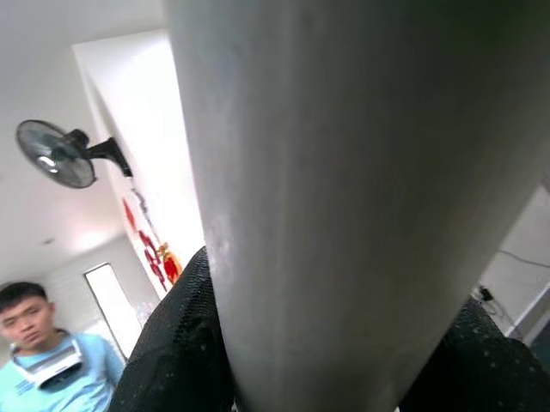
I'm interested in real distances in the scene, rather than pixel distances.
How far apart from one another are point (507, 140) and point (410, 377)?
1.66 inches

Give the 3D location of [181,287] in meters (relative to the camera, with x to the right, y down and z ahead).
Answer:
(-0.018, 0.016, 0.068)

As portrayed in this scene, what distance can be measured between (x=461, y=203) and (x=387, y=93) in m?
0.020

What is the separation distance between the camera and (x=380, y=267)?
0.055 metres

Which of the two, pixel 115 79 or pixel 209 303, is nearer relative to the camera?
pixel 209 303

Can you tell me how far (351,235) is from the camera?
53 mm

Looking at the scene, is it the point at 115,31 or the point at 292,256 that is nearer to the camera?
the point at 292,256

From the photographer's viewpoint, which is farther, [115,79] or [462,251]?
[115,79]

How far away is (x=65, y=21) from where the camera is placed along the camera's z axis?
80.5 cm

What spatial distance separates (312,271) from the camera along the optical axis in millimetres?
56

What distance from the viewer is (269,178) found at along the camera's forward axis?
52mm

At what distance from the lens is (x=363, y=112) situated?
46 millimetres

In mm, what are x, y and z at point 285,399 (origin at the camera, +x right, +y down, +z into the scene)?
(2, 33, 61)

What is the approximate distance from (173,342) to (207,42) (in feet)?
0.154

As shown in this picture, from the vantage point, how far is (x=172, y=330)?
2.37 inches

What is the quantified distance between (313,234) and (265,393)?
0.099 feet

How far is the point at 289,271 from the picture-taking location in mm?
57

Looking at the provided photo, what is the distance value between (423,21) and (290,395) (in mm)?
59

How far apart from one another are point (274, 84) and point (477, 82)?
0.085 ft

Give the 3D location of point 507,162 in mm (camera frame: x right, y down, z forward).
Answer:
(32, -6, 49)

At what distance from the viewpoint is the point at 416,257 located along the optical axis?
0.055m
